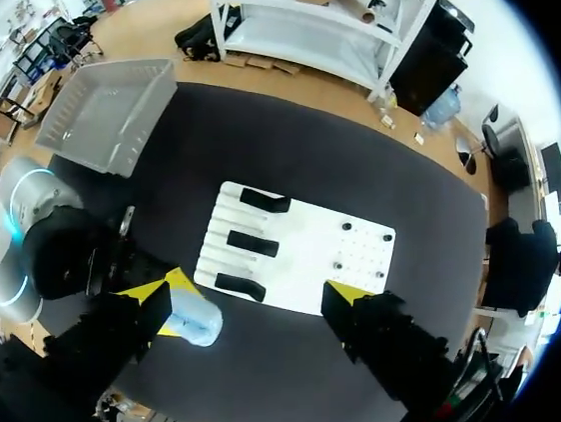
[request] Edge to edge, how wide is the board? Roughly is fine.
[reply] Looks like 6 inches.
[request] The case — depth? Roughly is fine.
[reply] Close to 5 inches.
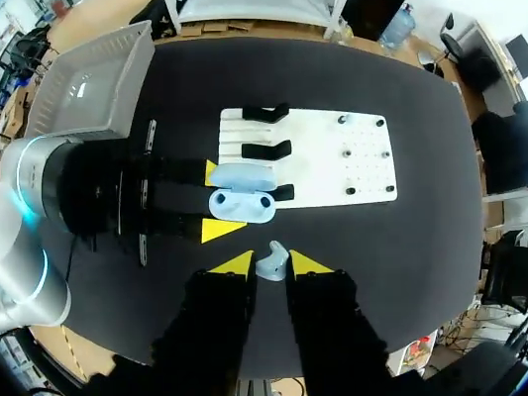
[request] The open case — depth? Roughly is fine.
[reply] Close to 6 inches.
